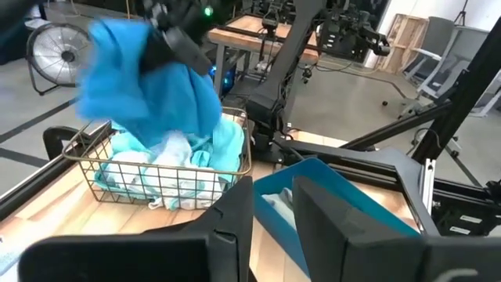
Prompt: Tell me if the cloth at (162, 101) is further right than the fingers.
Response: Nope.

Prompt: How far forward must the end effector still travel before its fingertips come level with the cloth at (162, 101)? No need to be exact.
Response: 29 centimeters forward.

